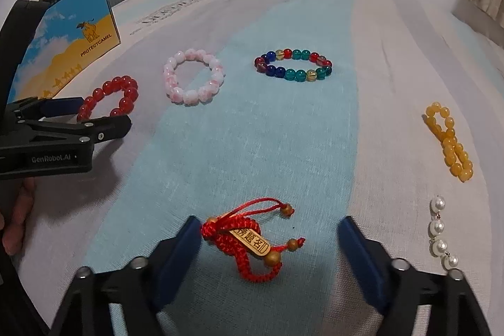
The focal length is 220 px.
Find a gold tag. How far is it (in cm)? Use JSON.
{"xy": [252, 241], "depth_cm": 10.0}
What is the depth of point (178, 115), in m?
0.153
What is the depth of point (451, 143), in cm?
14.7
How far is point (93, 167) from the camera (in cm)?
12.5
